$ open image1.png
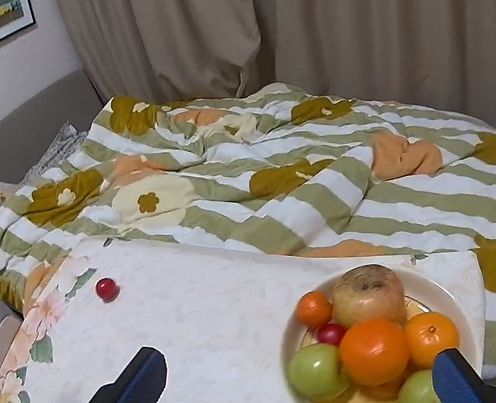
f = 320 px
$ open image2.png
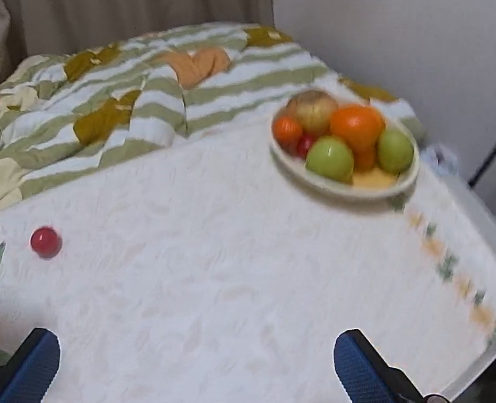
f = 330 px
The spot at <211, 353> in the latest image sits 25.1 centimeters from the camera.
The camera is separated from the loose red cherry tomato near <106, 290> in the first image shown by 41.1 centimeters.
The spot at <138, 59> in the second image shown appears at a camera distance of 99.8 centimeters.
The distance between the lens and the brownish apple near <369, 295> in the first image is 25.7 centimeters.
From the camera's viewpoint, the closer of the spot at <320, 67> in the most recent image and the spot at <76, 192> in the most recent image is the spot at <76, 192> in the most recent image.
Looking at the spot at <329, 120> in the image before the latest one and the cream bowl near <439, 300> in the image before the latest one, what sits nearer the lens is the cream bowl near <439, 300> in the image before the latest one.
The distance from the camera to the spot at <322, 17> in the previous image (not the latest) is 115.3 centimeters.
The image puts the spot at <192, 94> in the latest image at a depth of 87.2 centimeters.
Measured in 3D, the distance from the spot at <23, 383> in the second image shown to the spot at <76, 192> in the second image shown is 34.7 centimeters.
